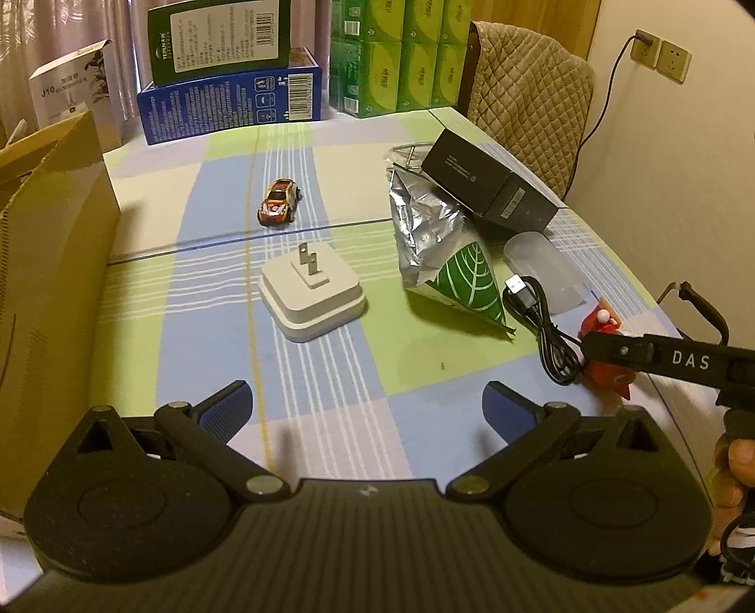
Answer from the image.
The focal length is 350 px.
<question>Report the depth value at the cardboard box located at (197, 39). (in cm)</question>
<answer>34.0cm.</answer>
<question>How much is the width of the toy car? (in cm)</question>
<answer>3.1cm.</answer>
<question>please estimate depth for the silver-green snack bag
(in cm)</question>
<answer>23.9cm.</answer>
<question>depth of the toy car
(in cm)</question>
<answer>30.9cm.</answer>
